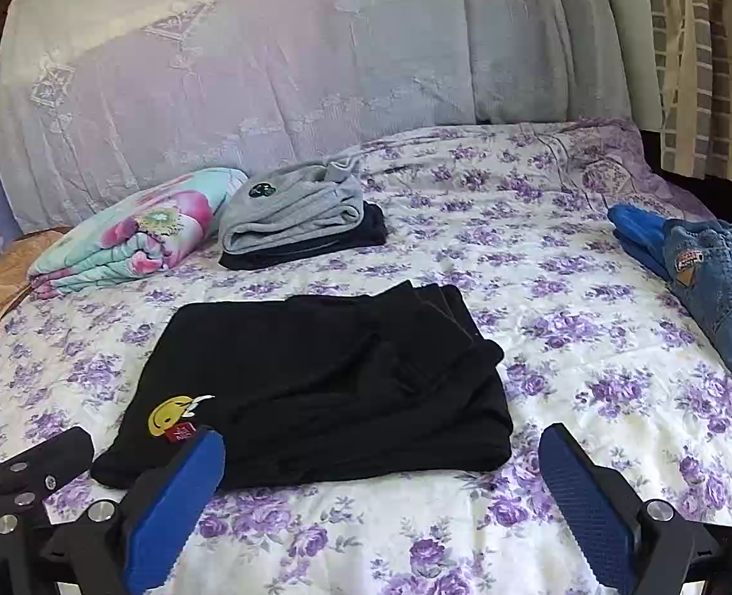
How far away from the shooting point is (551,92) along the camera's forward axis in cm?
81.0

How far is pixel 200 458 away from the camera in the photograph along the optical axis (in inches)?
3.72

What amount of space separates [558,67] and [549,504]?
3.273 feet

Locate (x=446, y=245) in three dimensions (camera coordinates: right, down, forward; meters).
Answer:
(0.118, -0.078, 0.571)

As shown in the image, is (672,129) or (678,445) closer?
(678,445)

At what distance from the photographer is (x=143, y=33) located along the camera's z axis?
30.11 inches

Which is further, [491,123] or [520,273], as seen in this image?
[491,123]

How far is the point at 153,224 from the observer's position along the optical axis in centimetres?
60.4

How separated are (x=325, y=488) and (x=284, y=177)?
553mm

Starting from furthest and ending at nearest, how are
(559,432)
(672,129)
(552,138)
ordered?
(552,138)
(672,129)
(559,432)

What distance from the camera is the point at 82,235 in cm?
69.6

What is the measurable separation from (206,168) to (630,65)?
1164 millimetres

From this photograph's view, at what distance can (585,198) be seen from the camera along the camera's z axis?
2.236 ft

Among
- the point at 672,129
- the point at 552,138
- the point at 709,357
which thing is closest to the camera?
the point at 709,357

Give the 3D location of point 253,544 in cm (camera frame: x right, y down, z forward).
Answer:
(-6.1, 12.7, 17.0)

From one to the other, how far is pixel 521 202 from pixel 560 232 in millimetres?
178

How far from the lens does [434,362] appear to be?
236mm

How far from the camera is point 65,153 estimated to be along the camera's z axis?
34.38 inches

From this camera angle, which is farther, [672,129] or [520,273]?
[672,129]

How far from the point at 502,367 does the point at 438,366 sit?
0.271 ft

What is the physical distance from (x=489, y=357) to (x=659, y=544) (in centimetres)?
18.8

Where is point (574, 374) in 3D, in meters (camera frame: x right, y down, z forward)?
(0.155, 0.056, 0.259)

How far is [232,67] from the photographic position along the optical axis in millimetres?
839
